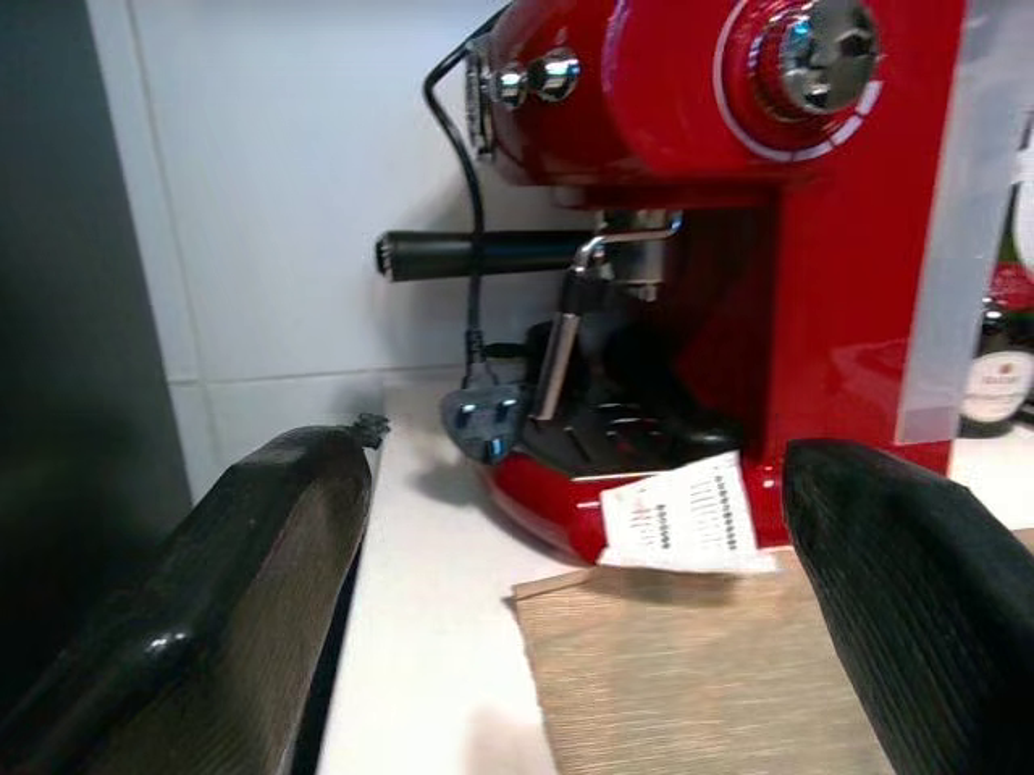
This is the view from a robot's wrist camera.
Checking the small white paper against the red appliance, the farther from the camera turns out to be the small white paper.
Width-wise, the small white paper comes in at 48 mm.
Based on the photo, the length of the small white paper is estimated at 70 mm.
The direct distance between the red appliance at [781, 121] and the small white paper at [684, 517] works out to 174 mm.
